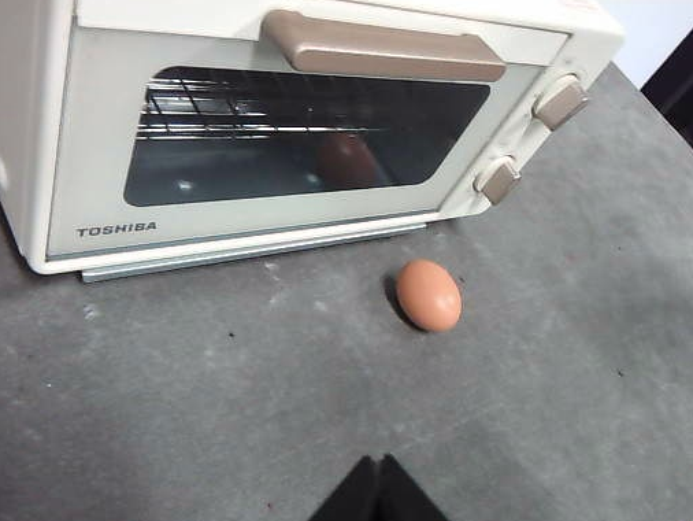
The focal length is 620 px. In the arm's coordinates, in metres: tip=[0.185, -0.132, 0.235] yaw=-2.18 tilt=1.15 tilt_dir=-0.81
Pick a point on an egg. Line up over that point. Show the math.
Egg: at (427, 294)
Going straight down, the gripper lands: below the image
Offset right in the image ≈ 0.113 m
Offset up in the image ≈ 0.261 m
Image right, in the arm's axes = (cos(yaw), sin(yaw)) = (cos(-2.18), sin(-2.18)) = (-0.572, -0.820)
Image up, in the arm's axes = (-sin(yaw), cos(yaw)) = (0.820, -0.572)
Move = offset right * image right + offset up * image up = 0.113 * (-0.572, -0.820) + 0.261 * (0.820, -0.572) = (0.149, -0.242) m
Goal = tip + move = (0.185, -0.132) + (0.149, -0.242) = (0.334, -0.374) m
Distance to move = sqrt(0.149^2 + (-0.242)^2) = 0.284 m
Lined up before moving (within 0.02 m)? 0.284 >= 0.02, so no
